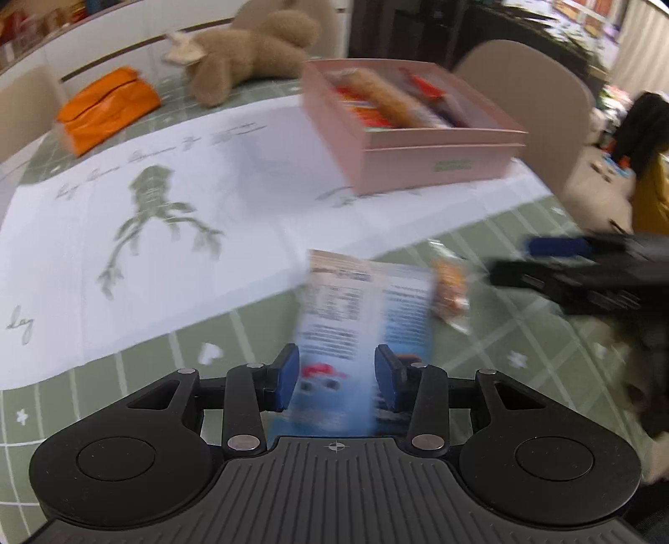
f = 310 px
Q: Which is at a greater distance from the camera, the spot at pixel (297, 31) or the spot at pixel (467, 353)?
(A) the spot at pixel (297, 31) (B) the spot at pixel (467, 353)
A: A
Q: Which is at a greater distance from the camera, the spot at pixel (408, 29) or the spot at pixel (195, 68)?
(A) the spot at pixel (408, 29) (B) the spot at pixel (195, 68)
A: A
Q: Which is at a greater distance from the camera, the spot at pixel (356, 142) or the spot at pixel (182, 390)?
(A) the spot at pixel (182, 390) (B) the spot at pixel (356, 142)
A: B
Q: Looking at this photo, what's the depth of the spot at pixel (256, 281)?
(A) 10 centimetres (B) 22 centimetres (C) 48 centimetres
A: B
